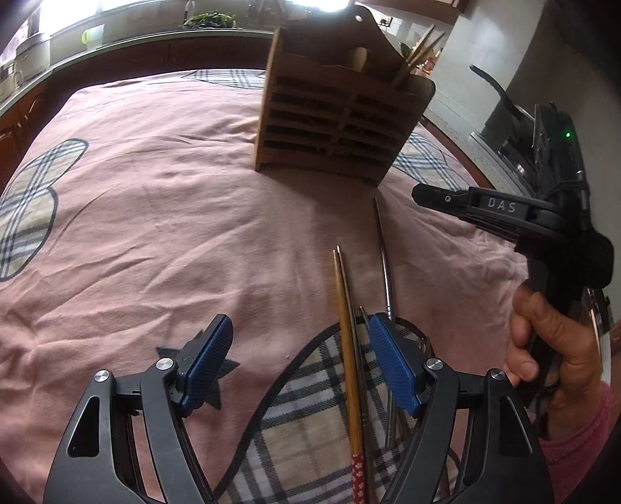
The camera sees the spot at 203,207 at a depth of 175mm.
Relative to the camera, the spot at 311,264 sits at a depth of 171mm.
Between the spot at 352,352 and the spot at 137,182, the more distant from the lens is the spot at 137,182.
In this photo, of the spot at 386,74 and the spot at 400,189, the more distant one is the spot at 400,189.
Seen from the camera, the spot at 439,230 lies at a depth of 242mm.
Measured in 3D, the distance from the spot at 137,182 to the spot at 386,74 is 267mm.
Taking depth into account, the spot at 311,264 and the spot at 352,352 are 68mm apart.
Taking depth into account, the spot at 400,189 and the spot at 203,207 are 222mm apart.
